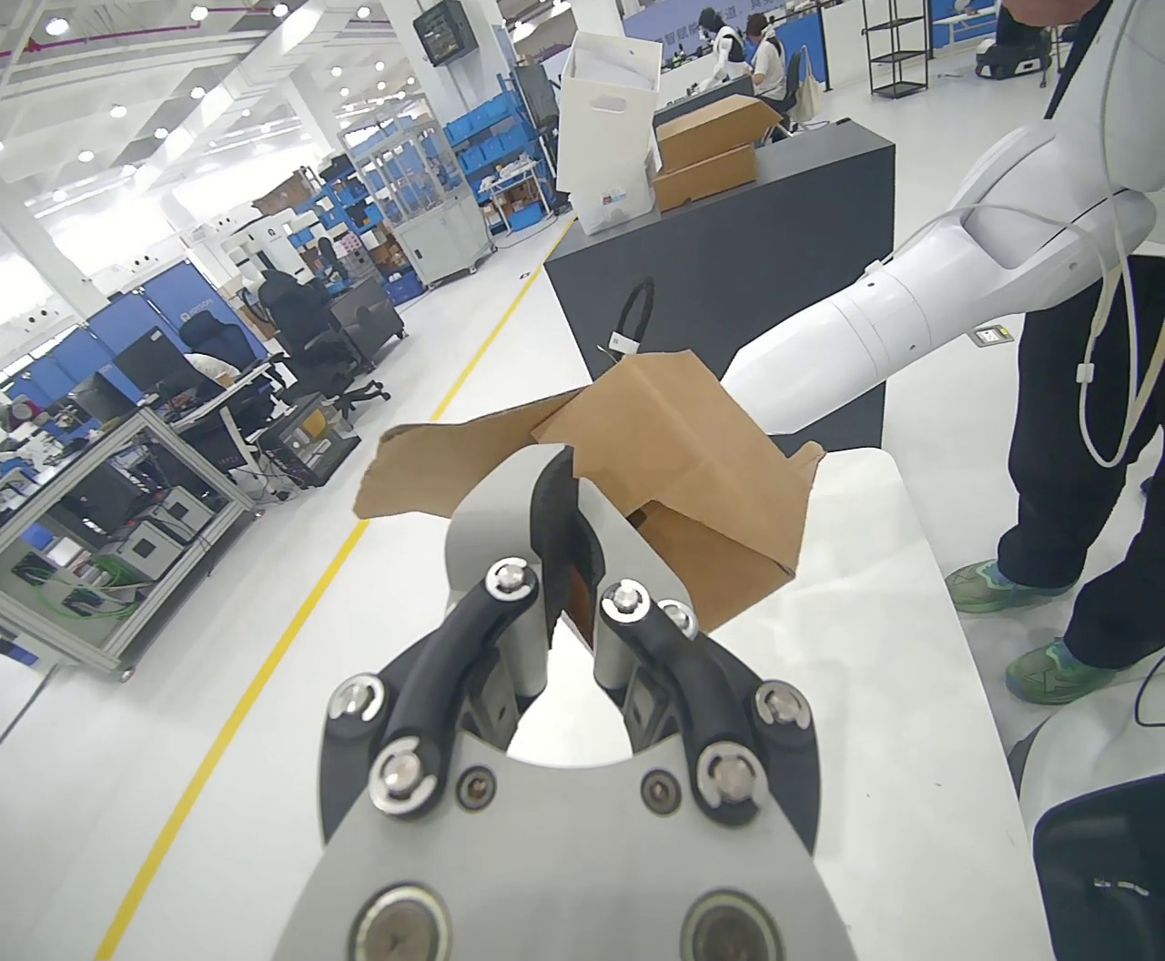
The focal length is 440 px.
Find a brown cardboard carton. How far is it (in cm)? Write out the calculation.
Location: (734, 121)
Edges: (659, 149), (771, 108)
Apparent size = √((771 − 659)² + (149 − 108)²) = 119 px
Physical size ≈ 22.3 cm
Distance = focal length × physical size / apparent size = 440 × 22.3 / 119 = 82.5 cm
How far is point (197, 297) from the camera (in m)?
5.01
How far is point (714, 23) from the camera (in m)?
3.85
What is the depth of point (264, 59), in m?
4.74
